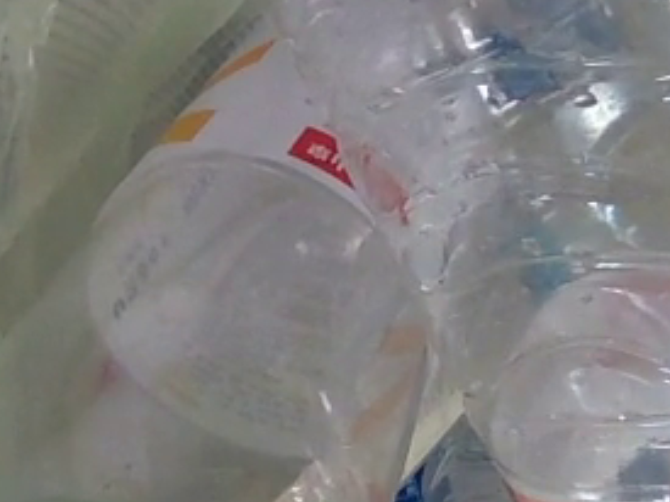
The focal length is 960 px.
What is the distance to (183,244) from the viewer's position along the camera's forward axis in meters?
0.148

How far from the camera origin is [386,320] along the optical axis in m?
0.149

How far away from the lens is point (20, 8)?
13.5cm

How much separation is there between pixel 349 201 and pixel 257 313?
23mm

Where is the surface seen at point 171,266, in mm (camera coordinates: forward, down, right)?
(146, 2, -25)

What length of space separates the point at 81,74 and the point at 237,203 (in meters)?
0.038

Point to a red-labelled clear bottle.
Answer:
[659,291]

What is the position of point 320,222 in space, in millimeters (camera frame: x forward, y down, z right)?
(150, -4, -2)

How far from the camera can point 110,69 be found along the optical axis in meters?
0.172

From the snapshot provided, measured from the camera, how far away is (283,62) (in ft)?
0.568

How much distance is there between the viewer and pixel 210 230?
0.149m

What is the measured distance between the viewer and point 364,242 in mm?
150

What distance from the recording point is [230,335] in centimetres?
14.1
